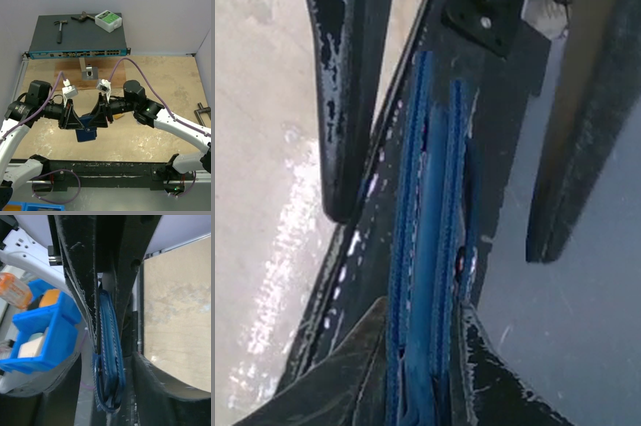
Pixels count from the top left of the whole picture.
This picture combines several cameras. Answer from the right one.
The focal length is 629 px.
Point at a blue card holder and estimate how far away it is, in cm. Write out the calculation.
Position in the image: (427, 219)
Endpoints: (392, 267), (458, 274)
Size in the image = √((458 - 392)² + (274 - 267)²) = 66 px
Real size ≈ 1.2 cm
Depth = focal length × real size / size in the image = 629 × 1.2 / 66 = 11.4 cm
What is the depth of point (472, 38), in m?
0.53
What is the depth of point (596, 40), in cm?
11.0
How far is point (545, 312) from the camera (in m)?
0.52
